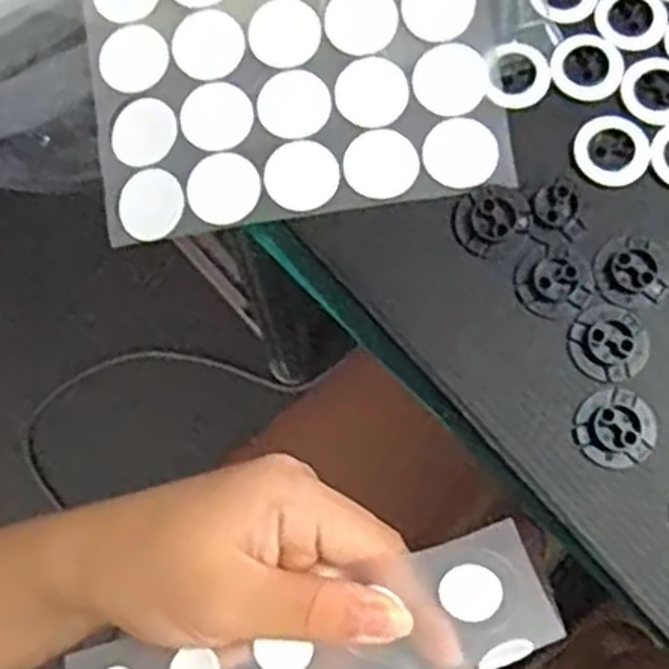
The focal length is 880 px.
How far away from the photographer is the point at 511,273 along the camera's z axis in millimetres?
326

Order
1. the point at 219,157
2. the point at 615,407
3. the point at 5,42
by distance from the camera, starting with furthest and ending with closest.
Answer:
1. the point at 5,42
2. the point at 219,157
3. the point at 615,407

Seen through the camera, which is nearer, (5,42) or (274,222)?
(274,222)

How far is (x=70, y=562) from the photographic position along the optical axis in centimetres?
27.3

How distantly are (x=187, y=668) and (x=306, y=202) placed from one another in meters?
0.171

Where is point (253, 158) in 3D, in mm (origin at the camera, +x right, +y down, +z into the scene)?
(-31, -68, 341)

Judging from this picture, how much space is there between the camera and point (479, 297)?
1.072 feet

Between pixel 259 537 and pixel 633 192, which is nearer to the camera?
pixel 259 537

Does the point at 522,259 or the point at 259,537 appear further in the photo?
the point at 522,259

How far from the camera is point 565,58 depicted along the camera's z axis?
344 millimetres

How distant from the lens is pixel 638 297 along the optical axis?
321mm

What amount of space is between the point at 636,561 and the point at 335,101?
0.202m

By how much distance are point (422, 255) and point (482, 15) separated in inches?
3.83

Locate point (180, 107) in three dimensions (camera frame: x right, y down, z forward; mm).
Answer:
(-61, -89, 349)

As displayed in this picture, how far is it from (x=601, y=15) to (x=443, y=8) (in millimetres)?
64

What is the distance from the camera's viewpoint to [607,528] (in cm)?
30.2

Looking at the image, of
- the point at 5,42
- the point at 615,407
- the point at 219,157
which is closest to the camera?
the point at 615,407

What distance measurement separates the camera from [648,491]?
304 millimetres

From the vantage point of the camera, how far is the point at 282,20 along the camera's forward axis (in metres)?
0.350

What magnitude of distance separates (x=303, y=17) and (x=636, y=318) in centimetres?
17.4

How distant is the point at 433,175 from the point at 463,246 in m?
0.030

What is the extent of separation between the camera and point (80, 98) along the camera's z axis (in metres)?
0.362

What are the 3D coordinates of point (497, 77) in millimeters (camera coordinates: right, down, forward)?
(63, -99, 341)
